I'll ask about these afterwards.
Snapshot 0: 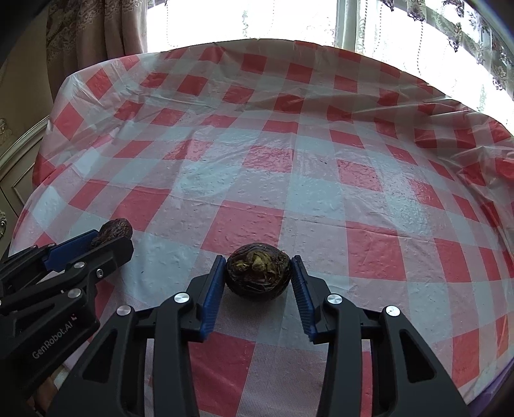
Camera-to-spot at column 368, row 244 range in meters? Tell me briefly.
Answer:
0.15 m from the camera.
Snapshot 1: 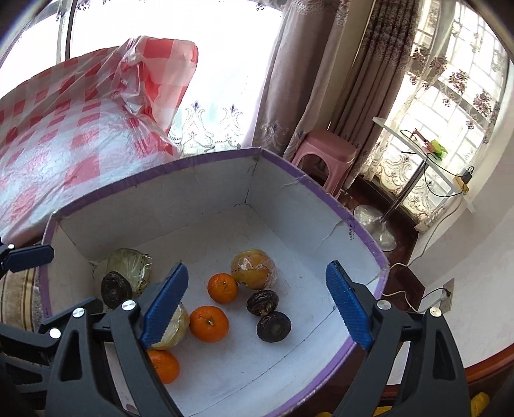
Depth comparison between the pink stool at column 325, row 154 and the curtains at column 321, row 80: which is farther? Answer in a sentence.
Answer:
It would be the pink stool.
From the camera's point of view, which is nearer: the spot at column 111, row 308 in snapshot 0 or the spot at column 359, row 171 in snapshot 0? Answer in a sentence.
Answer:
The spot at column 111, row 308 in snapshot 0 is closer.
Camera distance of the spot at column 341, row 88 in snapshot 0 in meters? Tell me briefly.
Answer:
About 0.36 m from the camera.
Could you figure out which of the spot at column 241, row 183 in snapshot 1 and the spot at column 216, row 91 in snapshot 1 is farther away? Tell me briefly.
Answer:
The spot at column 216, row 91 in snapshot 1, by depth.
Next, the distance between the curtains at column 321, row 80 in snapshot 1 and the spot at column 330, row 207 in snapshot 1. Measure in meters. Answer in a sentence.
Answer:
I get 0.79 m.
